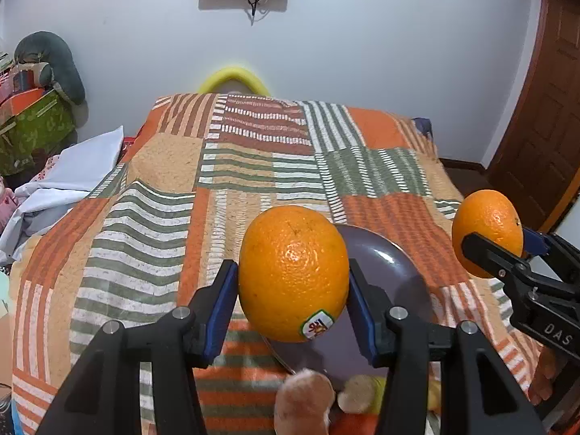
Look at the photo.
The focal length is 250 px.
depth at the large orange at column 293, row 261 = 9.3 cm
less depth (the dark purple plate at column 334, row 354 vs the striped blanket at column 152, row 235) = the dark purple plate
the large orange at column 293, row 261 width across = 4.6 cm
